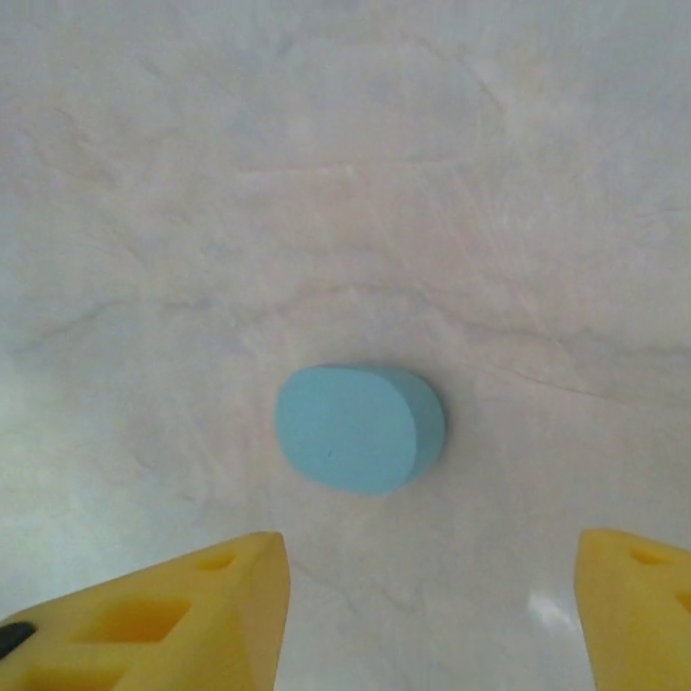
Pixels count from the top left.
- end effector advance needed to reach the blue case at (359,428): 8cm
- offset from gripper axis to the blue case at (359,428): left: 2cm; down: 3cm
